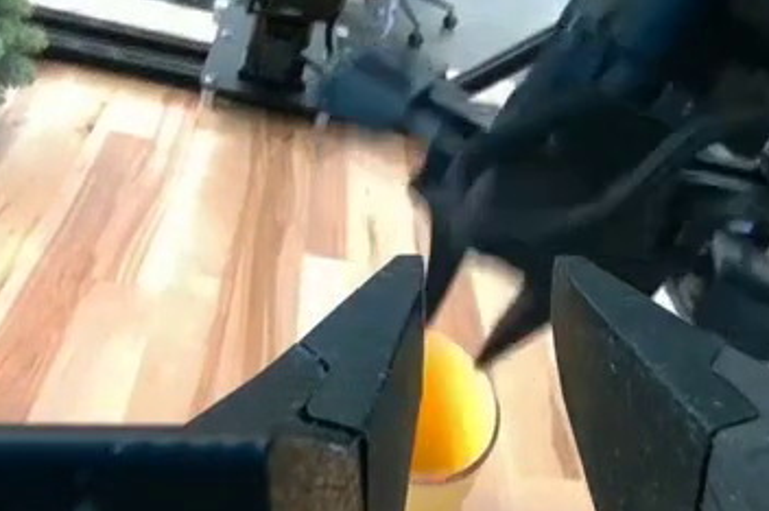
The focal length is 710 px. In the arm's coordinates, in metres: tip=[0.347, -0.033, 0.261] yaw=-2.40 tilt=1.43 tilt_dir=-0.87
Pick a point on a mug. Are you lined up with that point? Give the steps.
Mug: at (440, 420)
Where the gripper would land, going straight down: below the image
Error right in the image ≈ 0.047 m
Error up in the image ≈ 0.147 m
Image right, in the arm's axes = (cos(yaw), sin(yaw)) = (cos(-2.40), sin(-2.40)) = (-0.737, -0.675)
Image up, in the arm's axes = (-sin(yaw), cos(yaw)) = (0.675, -0.737)
Move = error right × image right + error up × image up = 0.047 × (-0.737, -0.675) + 0.147 × (0.675, -0.737) = (0.065, -0.140) m
Goal = tip + move = (0.347, -0.033) + (0.065, -0.140) = (0.412, -0.173) m
Distance to move = √(0.065² + (-0.140)²) = 0.154 m
Lined up (within 0.02 m)? 0.154 ≥ 0.02, so no
